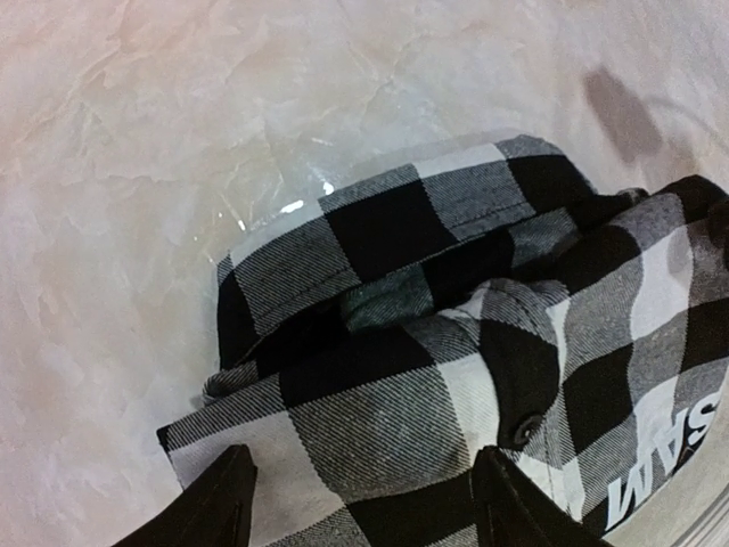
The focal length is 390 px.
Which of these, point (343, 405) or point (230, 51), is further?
point (230, 51)

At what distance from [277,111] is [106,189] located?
0.257 ft

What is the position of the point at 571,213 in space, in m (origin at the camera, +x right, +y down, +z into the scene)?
(0.090, -0.023, 0.149)

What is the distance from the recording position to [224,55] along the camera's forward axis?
14.1 centimetres

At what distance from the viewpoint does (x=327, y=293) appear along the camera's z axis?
0.12 m

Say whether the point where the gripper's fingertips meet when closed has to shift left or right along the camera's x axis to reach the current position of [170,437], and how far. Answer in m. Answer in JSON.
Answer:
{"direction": "left", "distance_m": 0.055}

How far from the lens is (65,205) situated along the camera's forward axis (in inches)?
5.14

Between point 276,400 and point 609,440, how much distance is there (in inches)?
5.35

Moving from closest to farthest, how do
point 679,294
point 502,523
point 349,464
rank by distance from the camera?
1. point 502,523
2. point 349,464
3. point 679,294

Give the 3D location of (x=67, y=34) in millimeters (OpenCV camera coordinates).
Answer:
(-140, -111, 124)

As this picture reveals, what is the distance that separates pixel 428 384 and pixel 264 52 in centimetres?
14.2

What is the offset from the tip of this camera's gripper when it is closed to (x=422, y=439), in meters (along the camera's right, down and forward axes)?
(0.015, -0.008, 0.001)

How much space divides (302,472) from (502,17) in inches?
8.50

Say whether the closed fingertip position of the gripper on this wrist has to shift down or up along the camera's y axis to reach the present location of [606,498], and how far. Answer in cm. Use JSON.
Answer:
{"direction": "down", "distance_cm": 5.1}

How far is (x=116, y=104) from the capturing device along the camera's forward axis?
5.22 inches

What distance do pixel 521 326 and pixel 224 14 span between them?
17.0 cm

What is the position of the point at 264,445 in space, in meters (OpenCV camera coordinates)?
(-0.025, 0.046, 0.092)

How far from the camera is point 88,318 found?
0.442ft

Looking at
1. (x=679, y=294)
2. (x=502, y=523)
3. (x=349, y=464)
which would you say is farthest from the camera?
(x=679, y=294)

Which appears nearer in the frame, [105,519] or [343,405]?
[343,405]

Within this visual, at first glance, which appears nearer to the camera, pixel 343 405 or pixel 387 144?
pixel 343 405

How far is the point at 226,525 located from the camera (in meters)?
0.07

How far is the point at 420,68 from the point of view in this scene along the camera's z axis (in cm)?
15.6

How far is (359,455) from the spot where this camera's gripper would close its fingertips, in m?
0.004

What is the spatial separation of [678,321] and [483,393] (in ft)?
0.37

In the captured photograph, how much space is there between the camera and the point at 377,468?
0.09 meters

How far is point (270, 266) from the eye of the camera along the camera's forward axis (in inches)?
5.10
